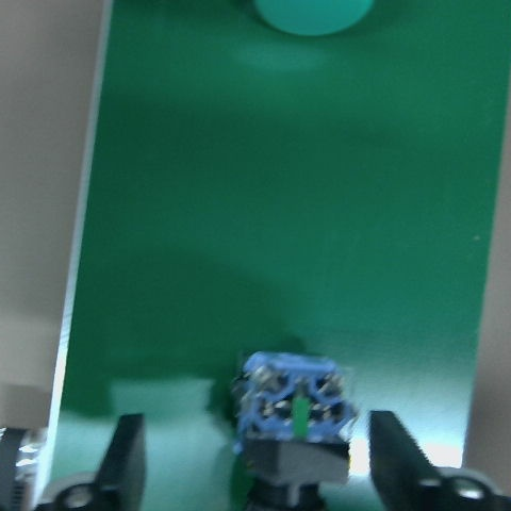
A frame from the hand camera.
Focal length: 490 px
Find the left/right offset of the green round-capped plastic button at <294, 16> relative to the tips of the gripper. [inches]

0.6 in right.

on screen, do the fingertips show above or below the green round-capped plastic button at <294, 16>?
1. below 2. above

1

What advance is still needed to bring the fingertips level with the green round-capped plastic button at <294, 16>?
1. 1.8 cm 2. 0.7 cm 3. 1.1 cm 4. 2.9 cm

4

